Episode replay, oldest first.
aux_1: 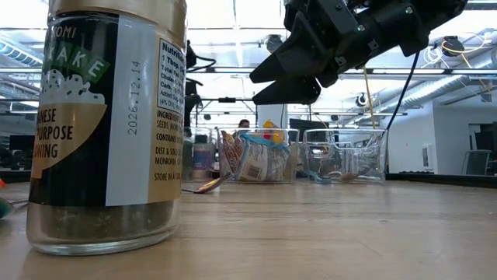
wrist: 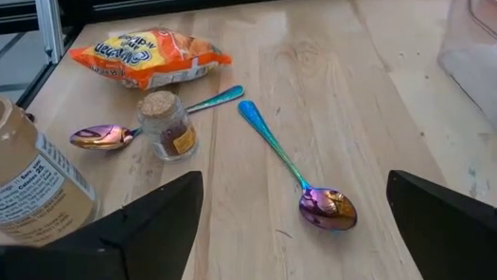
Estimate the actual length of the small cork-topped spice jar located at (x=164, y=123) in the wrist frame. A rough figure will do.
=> 6 cm end to end.
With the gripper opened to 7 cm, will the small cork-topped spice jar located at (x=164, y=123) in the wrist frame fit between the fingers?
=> Yes
